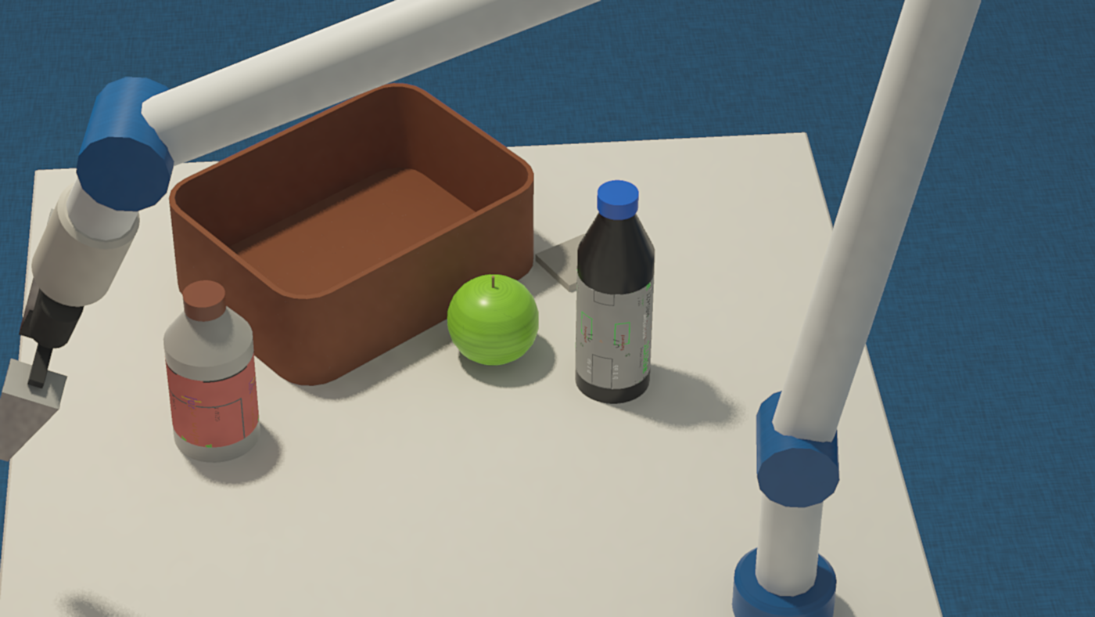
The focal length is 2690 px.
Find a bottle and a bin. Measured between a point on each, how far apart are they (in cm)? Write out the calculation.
Bottle: at (211, 377), depth: about 190.9 cm
Bin: at (350, 222), depth: about 217.5 cm
Offset in the image plane: about 14.2 cm
Depth offset = 217.5 - 190.9 = 26.6 cm
Distance = sqrt(offset in the image plane^2 + depth offset^2) = sqrt(14.2^2 + 26.6^2) = 30.2 cm
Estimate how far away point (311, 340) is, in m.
2.00
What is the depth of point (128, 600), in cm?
185.4
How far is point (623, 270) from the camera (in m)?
1.93
